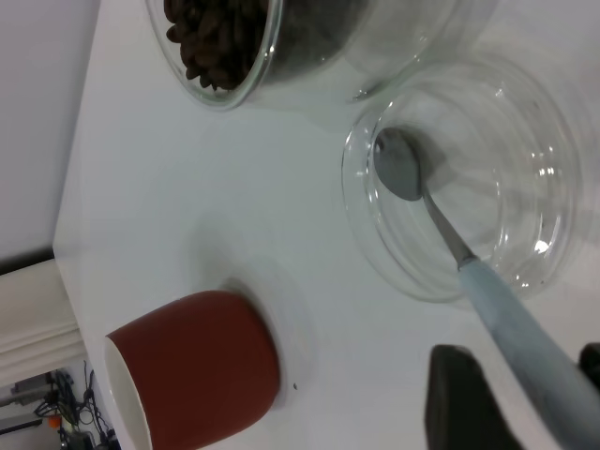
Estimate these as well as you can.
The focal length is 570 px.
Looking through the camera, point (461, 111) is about 19 centimeters away.
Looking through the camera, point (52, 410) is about 201 centimeters away.
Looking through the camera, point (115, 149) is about 53 centimeters away.
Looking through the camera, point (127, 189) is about 53 centimeters away.
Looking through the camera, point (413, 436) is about 26 centimeters away.
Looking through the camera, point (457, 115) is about 19 centimeters away.
